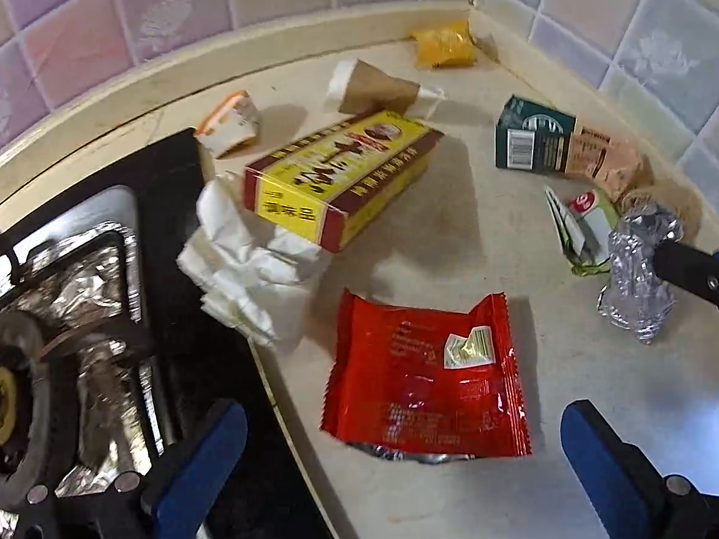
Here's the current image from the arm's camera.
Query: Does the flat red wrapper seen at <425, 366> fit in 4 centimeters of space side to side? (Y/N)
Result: N
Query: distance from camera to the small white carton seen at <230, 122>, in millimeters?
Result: About 206 millimeters from the camera.
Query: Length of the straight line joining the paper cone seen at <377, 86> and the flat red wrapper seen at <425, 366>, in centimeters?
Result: About 18 centimeters apart.
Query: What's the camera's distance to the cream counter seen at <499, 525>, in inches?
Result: About 6 inches from the camera.
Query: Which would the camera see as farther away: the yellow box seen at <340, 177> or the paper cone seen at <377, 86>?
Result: The paper cone, by depth.
